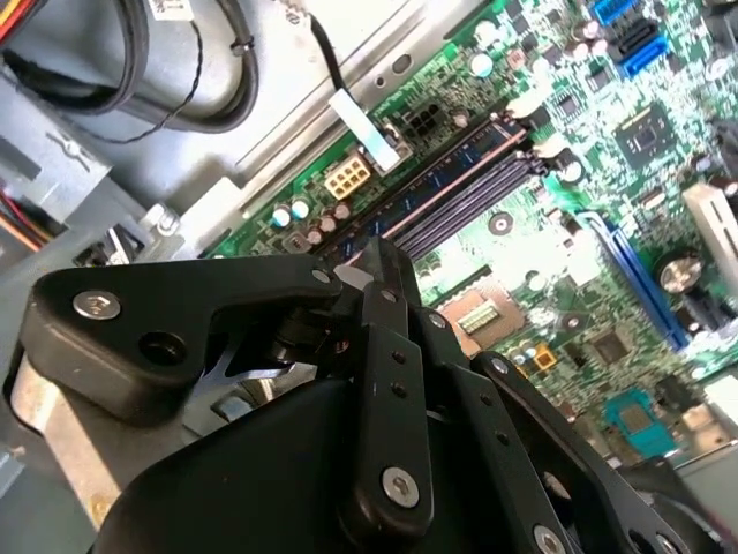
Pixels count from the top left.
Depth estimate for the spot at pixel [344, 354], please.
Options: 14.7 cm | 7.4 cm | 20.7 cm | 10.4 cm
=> 10.4 cm
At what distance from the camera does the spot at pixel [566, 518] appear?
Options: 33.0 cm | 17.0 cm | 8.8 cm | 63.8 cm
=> 8.8 cm
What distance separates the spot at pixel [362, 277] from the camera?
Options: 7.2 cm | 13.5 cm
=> 13.5 cm
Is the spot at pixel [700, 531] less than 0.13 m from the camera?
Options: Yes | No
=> No
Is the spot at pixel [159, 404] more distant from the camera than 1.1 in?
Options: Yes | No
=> Yes
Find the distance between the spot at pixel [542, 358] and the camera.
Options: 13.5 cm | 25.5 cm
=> 25.5 cm
